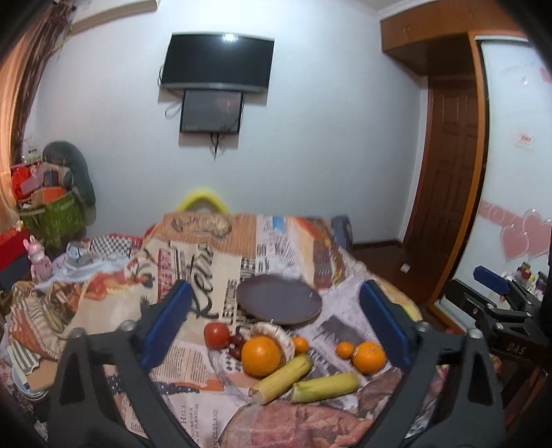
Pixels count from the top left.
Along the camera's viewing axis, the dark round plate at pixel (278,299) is 47 centimeters out.
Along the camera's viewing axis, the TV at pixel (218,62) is 106 centimeters out.
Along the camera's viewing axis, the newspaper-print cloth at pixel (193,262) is 52 centimeters out.
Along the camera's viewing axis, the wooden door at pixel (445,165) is 152 centimeters out.
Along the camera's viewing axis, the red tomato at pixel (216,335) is 31 centimeters out.
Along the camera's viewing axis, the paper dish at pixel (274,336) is 32 centimeters out.
